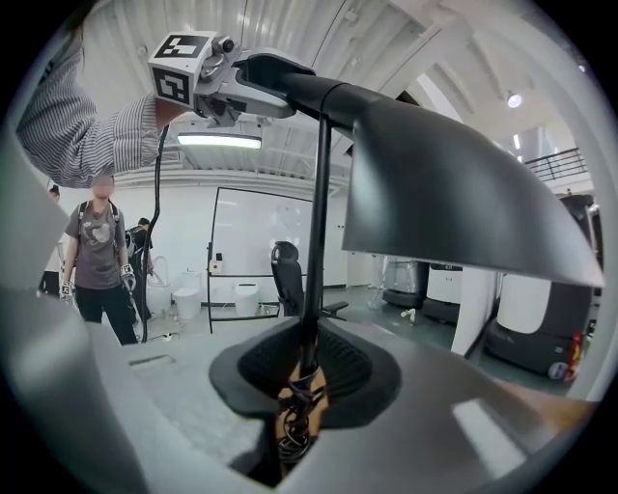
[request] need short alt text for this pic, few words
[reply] Fisheye view of a bright robotics workspace
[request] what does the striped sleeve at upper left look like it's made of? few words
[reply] Woven fabric, maybe cotton
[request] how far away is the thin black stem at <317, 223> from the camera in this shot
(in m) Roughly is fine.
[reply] 0.1m
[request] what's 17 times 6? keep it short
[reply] It's 102
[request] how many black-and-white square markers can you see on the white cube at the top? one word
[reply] Two
